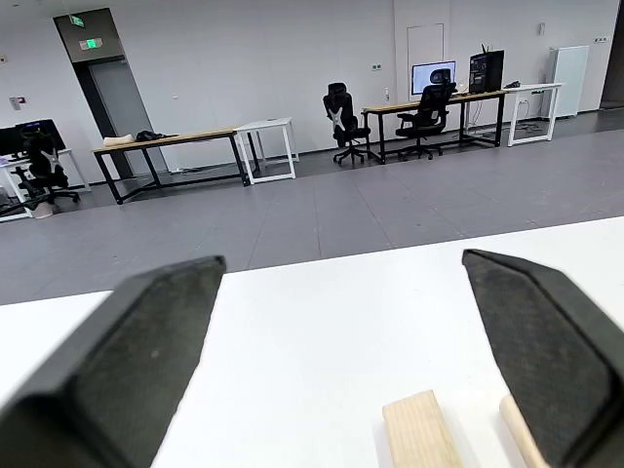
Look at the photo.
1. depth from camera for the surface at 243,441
23.9 cm
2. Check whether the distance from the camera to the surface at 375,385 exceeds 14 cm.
yep
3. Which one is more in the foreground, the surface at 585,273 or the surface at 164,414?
the surface at 164,414
